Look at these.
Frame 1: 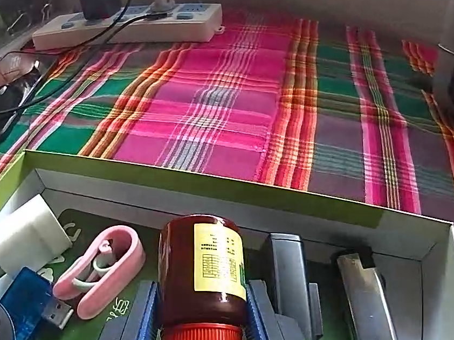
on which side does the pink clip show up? left
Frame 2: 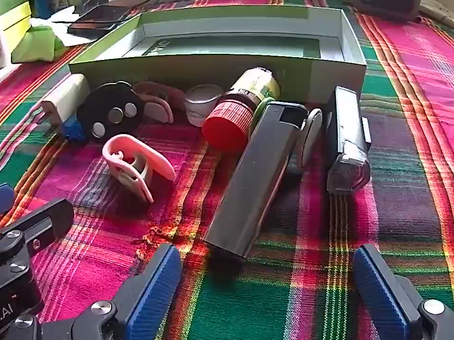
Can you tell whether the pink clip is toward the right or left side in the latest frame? left
